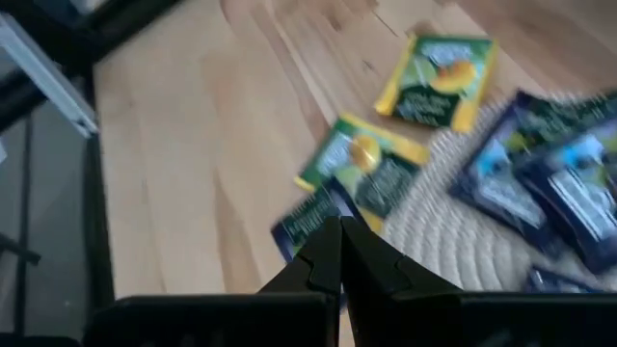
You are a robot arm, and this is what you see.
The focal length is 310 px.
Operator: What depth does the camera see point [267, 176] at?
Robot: It's roughly 9.8 in from the lens.
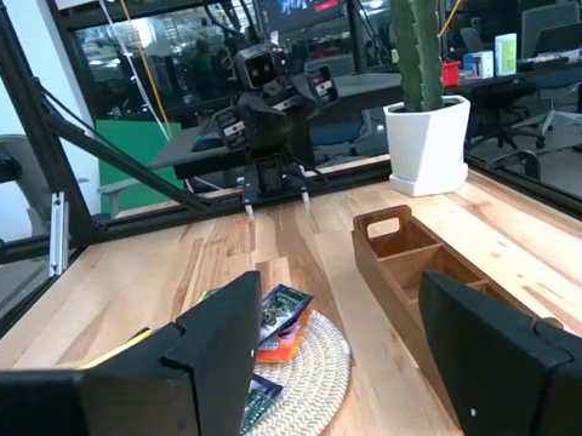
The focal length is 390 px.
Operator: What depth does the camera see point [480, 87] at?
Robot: It's roughly 91.8 in from the lens.
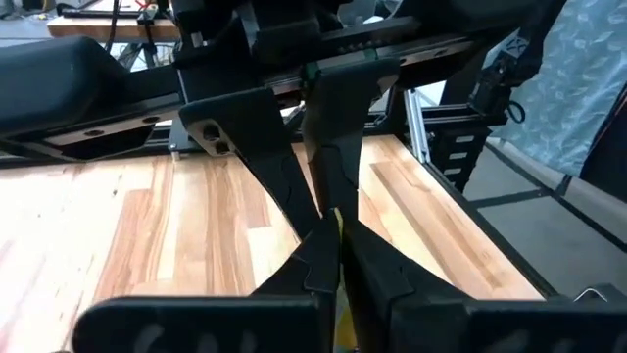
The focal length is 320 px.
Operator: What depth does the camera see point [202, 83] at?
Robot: It's roughly 4.1 in from the lens.
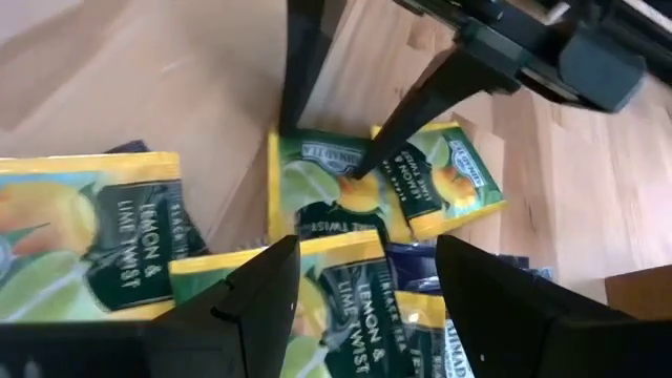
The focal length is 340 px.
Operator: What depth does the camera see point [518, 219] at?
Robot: It's roughly 8.2 in from the lens.
